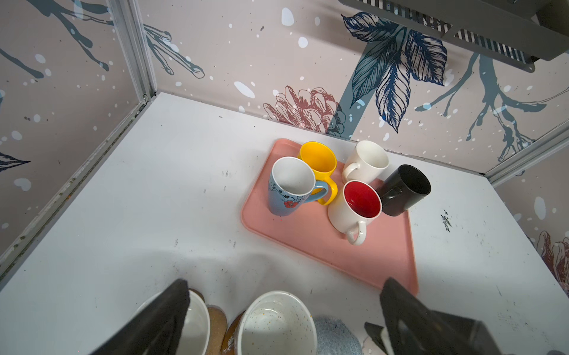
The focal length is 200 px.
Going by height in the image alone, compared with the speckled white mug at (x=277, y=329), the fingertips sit higher.
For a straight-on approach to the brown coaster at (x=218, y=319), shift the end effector 9 cm left and 23 cm down.
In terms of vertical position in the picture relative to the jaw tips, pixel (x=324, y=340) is further down.
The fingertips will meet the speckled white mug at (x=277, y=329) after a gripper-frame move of 1 cm left, 24 cm down and 10 cm forward.
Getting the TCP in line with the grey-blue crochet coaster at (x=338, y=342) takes 9 cm right and 28 cm down.
